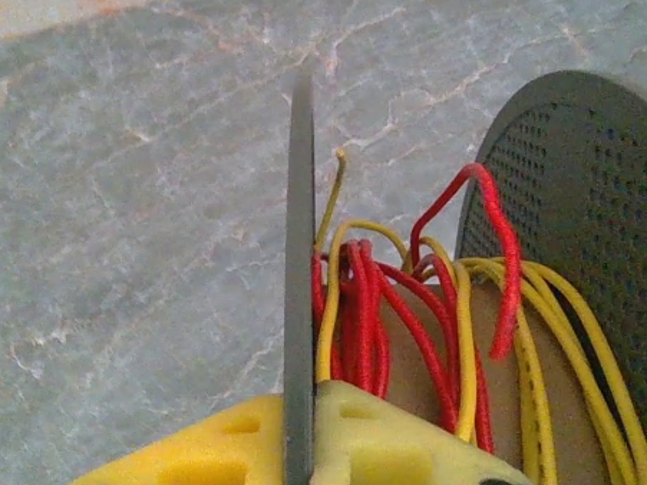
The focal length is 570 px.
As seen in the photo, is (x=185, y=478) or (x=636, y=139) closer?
(x=185, y=478)

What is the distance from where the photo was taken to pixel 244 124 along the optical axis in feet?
1.23

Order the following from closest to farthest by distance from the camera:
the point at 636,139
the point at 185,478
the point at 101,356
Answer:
the point at 185,478
the point at 636,139
the point at 101,356

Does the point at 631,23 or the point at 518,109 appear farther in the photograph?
the point at 631,23

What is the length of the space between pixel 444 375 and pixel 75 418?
28.2cm

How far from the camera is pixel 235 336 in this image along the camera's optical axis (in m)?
0.35

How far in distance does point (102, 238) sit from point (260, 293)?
10.9cm

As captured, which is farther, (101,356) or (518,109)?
(101,356)

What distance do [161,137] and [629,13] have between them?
337 mm

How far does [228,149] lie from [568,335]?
27.8 cm

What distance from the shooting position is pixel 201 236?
1.179 feet

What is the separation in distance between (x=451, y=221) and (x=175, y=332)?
185mm

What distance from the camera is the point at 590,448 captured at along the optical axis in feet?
0.41

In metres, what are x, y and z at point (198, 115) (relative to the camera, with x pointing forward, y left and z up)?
(0.376, 0.085, 0.086)

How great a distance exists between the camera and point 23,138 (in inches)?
14.64

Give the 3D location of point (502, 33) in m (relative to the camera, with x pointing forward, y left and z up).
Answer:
(0.389, -0.125, 0.146)

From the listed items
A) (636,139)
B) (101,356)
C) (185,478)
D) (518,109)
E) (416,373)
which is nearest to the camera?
(185,478)

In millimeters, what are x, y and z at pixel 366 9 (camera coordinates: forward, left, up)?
(393, -31, 166)

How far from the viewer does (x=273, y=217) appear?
1.188 feet

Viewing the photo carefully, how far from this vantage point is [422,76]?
0.38 m

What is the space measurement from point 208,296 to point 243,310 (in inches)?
0.93

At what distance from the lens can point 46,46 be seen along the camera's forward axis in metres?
0.39

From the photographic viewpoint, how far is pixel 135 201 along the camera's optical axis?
0.36 meters
